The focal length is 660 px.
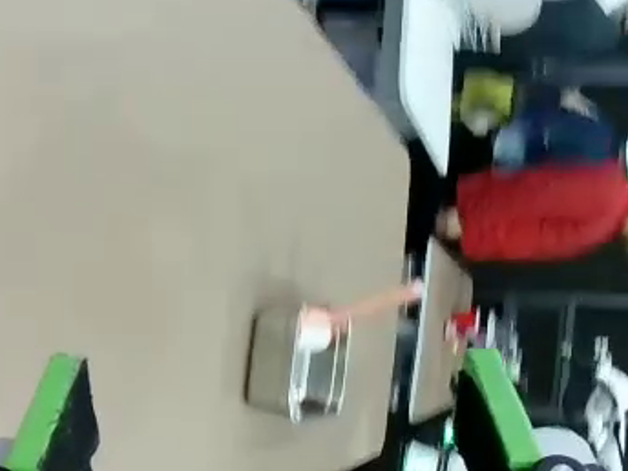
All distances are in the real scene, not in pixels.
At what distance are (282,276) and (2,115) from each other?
444 mm

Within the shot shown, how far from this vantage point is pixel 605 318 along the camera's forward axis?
3.784m

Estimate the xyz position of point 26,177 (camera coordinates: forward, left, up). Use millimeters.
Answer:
(378, 175, 33)

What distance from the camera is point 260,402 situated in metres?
0.670

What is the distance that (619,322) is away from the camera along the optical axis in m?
3.720

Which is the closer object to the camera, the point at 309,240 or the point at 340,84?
the point at 309,240

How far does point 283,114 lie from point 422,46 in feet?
2.787

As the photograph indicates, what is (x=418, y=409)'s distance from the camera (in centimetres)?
221.7

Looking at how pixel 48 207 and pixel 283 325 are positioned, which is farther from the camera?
pixel 283 325

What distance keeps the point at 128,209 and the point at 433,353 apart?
80.52 inches

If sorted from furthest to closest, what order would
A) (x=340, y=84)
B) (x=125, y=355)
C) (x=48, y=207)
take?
(x=340, y=84), (x=125, y=355), (x=48, y=207)

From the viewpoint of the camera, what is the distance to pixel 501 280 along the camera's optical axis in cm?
438.1

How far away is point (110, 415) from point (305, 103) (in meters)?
0.460

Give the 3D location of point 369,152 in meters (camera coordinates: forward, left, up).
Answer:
(1.055, -0.090, 0.132)

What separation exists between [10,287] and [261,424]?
41.5 centimetres

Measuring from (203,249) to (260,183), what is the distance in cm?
12.8

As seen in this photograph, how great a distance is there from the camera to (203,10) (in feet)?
1.829

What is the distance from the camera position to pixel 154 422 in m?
0.524

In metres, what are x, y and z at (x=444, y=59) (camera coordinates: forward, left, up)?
(1.702, -0.353, 0.464)

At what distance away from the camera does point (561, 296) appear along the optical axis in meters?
4.165

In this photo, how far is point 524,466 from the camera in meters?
0.104

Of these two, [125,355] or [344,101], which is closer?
[125,355]

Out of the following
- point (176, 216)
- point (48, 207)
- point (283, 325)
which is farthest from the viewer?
point (283, 325)
